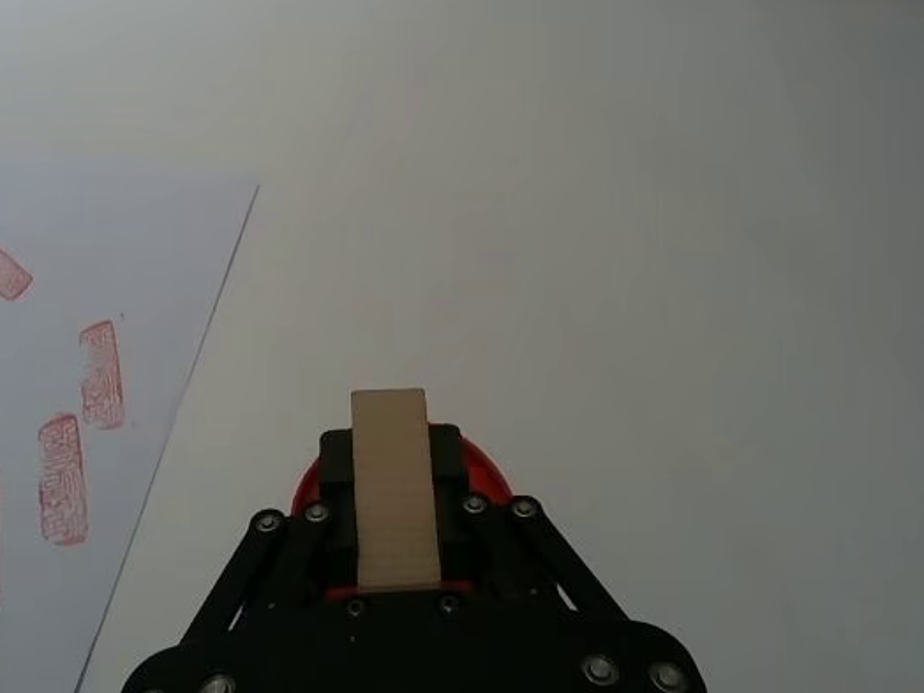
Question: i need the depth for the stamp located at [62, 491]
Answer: 21 cm

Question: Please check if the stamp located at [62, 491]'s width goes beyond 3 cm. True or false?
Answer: False

